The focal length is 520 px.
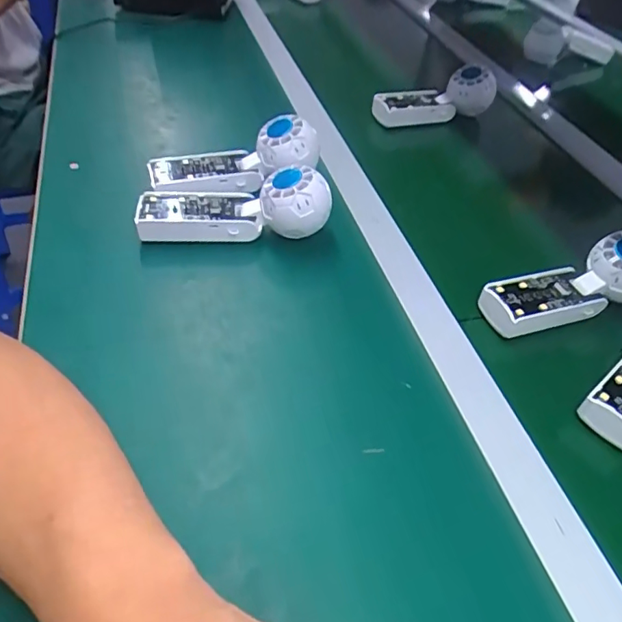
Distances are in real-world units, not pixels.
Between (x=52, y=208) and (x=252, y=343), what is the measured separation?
86.9cm

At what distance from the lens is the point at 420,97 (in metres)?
0.70

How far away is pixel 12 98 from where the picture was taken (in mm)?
905

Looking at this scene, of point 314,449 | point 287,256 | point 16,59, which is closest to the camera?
point 314,449

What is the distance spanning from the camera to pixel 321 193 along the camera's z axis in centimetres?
44.9

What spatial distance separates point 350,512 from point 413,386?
0.10 metres

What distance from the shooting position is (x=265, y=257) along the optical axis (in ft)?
1.53

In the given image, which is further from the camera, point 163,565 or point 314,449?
point 314,449

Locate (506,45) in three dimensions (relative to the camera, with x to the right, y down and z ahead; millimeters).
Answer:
(510, -694, 1351)

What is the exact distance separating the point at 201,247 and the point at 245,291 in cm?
7.0

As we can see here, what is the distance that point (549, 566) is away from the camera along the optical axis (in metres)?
0.30

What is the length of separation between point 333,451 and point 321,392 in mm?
47

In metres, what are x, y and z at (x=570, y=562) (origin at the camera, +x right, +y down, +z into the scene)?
(0.155, 0.150, 0.308)

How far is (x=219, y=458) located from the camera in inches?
12.91

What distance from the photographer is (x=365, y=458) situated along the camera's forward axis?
0.34 m

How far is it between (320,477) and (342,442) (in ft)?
0.10

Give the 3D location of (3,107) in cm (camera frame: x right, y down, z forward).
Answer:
(-54.6, -36.2, 91.8)

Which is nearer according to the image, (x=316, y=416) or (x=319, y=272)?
(x=316, y=416)

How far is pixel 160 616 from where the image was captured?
0.21 meters

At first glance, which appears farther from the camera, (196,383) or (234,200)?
(234,200)

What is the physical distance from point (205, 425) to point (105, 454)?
9.6cm

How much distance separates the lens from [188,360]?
394mm

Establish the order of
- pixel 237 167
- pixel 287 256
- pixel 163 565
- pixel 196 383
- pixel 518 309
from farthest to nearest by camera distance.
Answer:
pixel 237 167 → pixel 287 256 → pixel 518 309 → pixel 196 383 → pixel 163 565
